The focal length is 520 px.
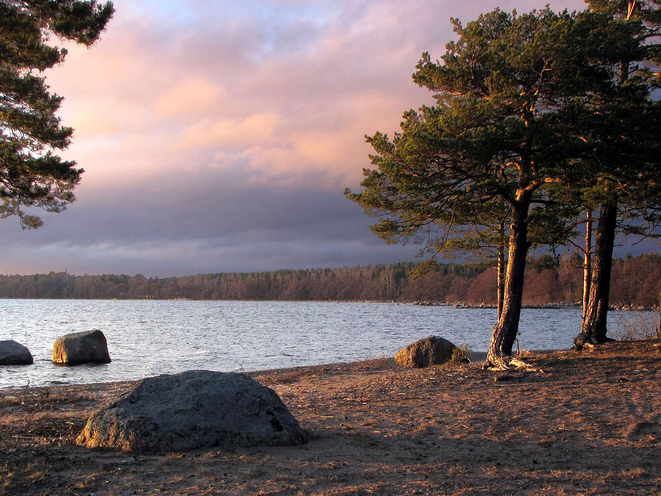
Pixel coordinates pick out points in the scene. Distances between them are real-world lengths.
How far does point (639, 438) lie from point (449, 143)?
20.8 feet

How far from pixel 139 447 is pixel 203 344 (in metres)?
26.2

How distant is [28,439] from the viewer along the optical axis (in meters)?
6.63

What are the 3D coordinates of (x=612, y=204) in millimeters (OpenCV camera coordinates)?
(7531, -1173, 13529)

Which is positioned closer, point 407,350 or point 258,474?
point 258,474

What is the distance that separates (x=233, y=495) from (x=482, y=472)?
8.43 ft

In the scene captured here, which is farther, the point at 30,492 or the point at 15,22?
the point at 15,22

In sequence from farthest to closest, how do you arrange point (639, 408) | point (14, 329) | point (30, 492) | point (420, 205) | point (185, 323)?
1. point (185, 323)
2. point (14, 329)
3. point (420, 205)
4. point (639, 408)
5. point (30, 492)

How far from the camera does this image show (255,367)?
21716 millimetres

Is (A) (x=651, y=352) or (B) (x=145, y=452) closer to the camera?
(B) (x=145, y=452)

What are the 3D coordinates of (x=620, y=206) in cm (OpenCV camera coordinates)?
(912, -132, 1592)

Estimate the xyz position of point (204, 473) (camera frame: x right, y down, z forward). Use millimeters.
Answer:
(-1255, 2260, 5321)

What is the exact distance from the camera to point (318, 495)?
4.69m

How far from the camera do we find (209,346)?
30.8m

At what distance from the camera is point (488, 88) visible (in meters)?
12.1

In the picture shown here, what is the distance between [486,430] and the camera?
7.24 metres

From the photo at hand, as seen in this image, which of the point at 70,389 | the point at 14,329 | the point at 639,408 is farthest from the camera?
the point at 14,329

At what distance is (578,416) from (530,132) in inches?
236

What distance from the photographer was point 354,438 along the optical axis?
6.93 m

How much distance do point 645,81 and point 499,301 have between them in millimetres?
8311

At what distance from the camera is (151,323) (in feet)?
179

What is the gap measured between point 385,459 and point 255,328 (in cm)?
4142

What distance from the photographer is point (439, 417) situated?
8.12 metres
